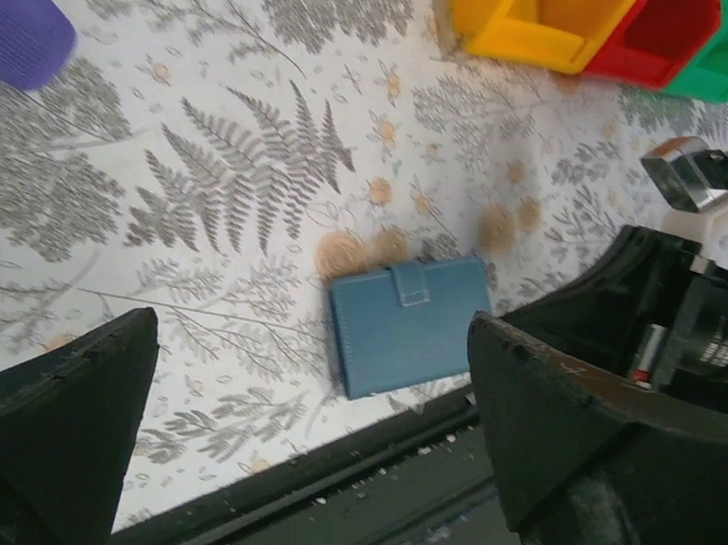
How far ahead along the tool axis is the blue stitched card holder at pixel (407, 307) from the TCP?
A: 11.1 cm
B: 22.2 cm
A: 11.1 cm
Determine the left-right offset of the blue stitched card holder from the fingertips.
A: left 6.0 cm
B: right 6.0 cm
B: right 6.0 cm
